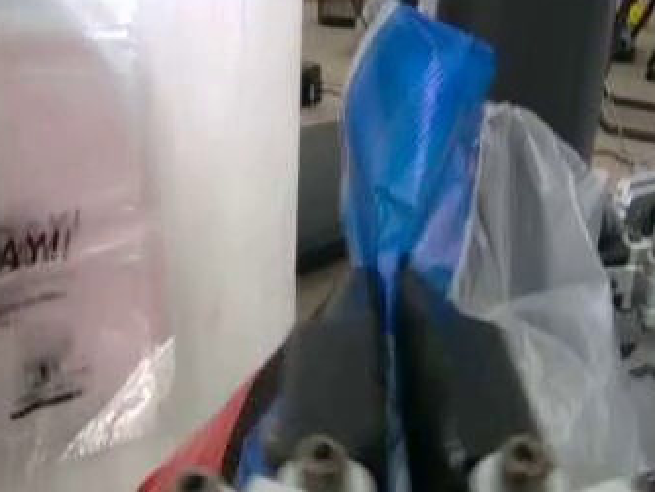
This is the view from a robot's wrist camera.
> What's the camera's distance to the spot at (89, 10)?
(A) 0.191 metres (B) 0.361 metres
(B) 0.361 metres
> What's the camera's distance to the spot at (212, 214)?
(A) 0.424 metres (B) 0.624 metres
(B) 0.624 metres
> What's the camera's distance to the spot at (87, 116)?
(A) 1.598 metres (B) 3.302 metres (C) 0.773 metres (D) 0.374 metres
(D) 0.374 metres
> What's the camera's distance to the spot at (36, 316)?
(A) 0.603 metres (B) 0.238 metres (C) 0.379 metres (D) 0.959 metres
(C) 0.379 metres
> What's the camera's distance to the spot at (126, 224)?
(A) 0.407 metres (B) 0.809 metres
(A) 0.407 metres
